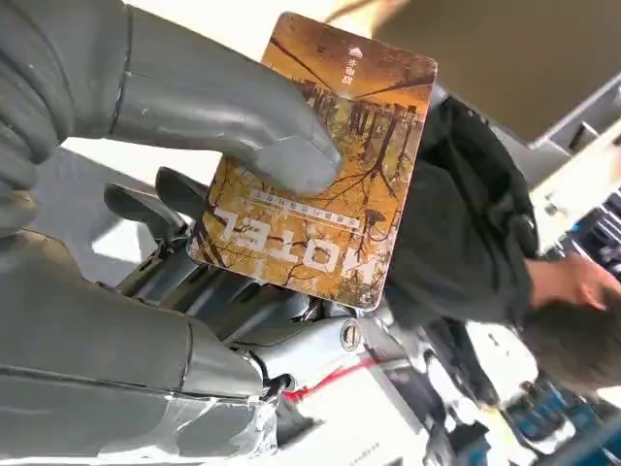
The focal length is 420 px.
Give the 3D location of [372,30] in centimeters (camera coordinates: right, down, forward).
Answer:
(7.2, -23.6, 48.6)

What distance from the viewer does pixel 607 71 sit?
314 mm

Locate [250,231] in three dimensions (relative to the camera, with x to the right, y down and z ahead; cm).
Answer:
(-1.6, 0.0, 11.8)

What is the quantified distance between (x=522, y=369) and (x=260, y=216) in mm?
2026

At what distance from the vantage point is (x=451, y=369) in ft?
6.234

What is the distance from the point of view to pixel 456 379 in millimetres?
1895

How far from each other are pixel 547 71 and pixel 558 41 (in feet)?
0.110

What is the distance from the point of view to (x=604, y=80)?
31.2 cm

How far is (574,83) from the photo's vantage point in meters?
0.325

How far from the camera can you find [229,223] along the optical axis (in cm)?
11.8

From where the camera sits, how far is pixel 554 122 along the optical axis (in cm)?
31.9

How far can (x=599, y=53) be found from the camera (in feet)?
1.066

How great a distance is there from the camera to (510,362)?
1.815 meters

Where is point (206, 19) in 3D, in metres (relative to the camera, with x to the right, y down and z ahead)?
(-0.089, -0.183, 0.362)
